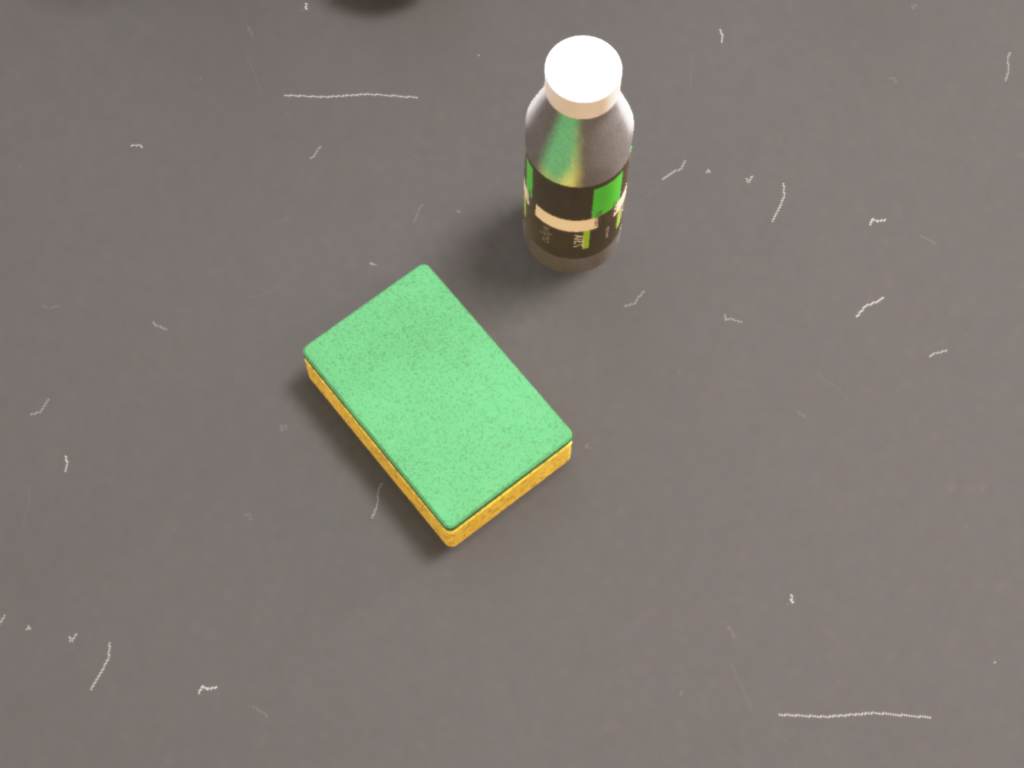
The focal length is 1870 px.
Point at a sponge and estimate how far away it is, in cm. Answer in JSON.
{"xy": [438, 404], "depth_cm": 79.8}
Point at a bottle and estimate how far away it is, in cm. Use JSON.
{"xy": [577, 157], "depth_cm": 75.8}
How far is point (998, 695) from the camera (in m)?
0.781
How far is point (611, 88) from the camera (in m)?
0.730
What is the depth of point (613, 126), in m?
0.753
